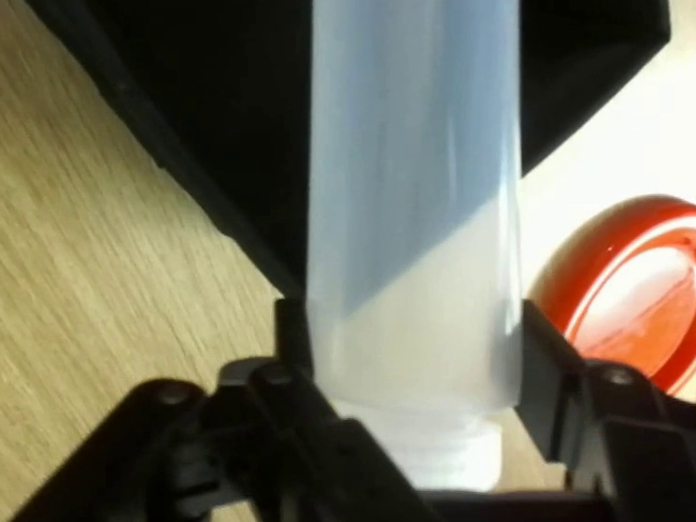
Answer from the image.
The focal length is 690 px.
Q1. Give me the range from the camera to the surface at (180, 455). Use cm. Number only.
A1. 10.6

Q2. Which is farther out, the surface at (114, 373) or the surface at (666, 55)?
A2. surface at (666, 55)

Q3. Let me know the depth of the surface at (678, 162). Use cm. Number only.
A3. 34.3

Q4. How far is the surface at (678, 162) located from the surface at (666, 55)? Use cm. Number only.
A4. 5.8

Q5. Checking: how far is the surface at (140, 417) from my camera right now? Use cm. Number only.
A5. 10.8

Q6. Camera distance of the surface at (341, 105)? Use cm. Number only.
A6. 14.7

Q7. How far is the surface at (341, 105) away from the surface at (180, 455)? Use cm. Number only.
A7. 8.0

